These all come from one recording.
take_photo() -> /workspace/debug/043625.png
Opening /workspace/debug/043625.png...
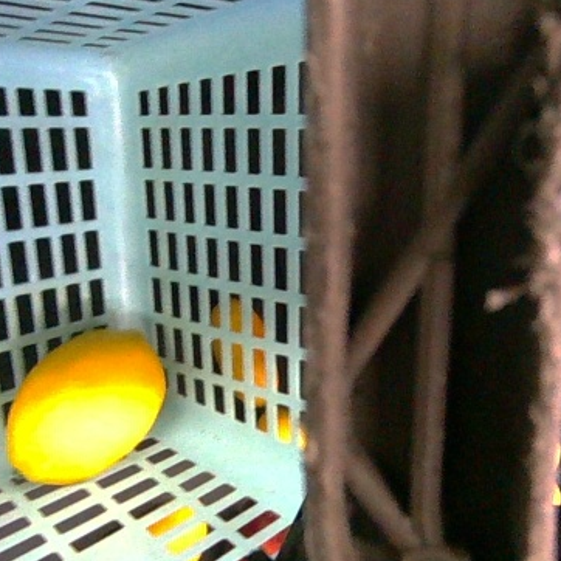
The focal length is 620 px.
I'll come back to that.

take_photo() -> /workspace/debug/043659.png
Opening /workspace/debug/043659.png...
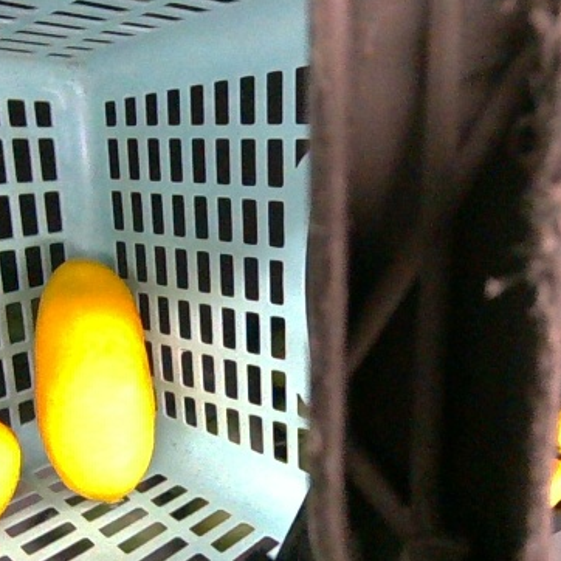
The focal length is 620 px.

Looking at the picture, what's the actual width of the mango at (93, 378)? around 0.052 m
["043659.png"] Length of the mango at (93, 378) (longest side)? around 0.113 m
